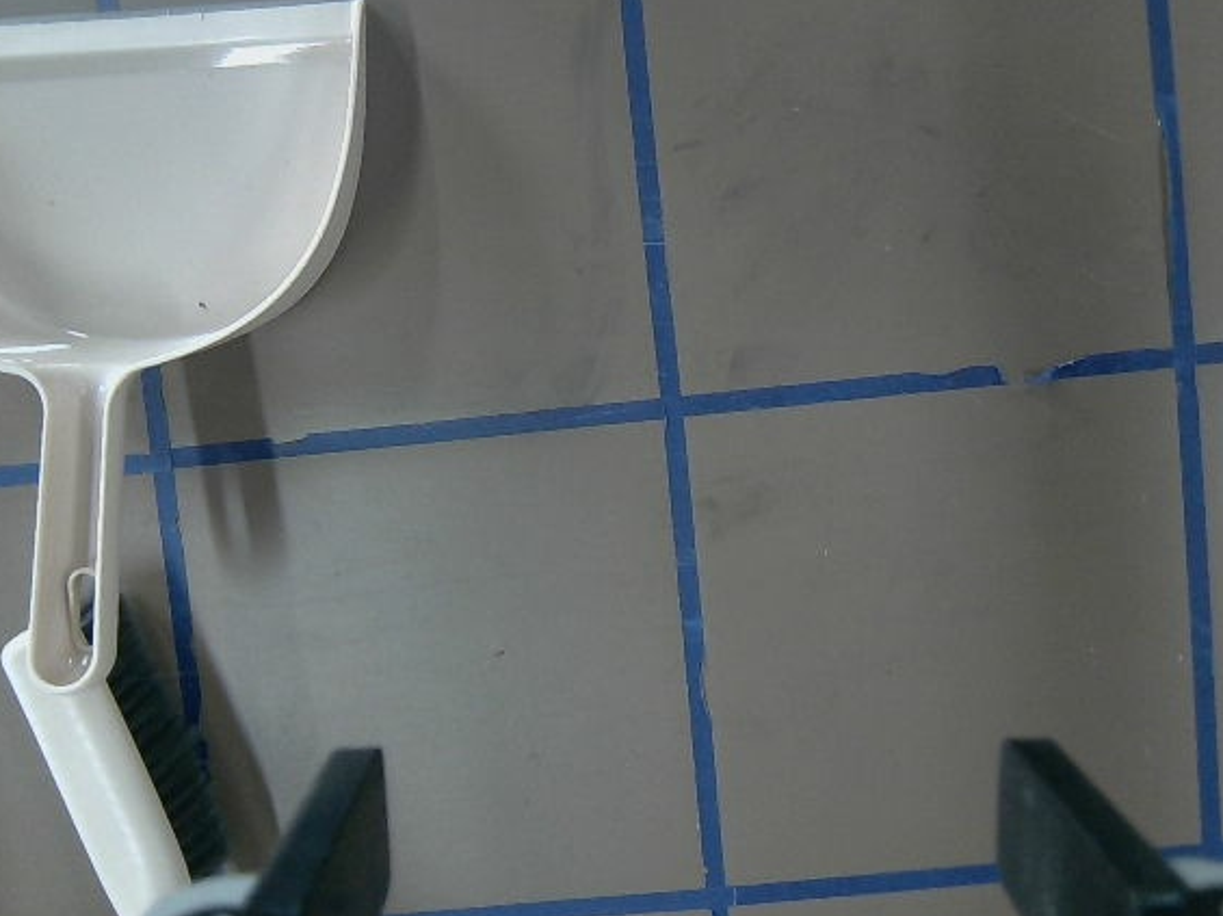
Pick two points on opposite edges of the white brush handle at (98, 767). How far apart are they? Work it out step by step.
Physical span ≈ 3.5 cm
Endpoints: (59, 786), (136, 751)
Span in the image = √((136 - 59)² + (786 - 751)²) = 85 px
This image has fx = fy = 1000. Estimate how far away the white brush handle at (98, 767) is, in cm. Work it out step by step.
Depth = focal length × physical span / span in the image = 1000 × 3.5 / 85 = 41.2 cm
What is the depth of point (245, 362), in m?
0.471
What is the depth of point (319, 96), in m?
0.458
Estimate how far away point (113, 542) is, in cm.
41.5
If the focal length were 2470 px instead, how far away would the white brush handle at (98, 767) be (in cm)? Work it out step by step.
Depth = focal length × physical span / span in the image = 2470 × 3.5 / 85 = 101.7 cm
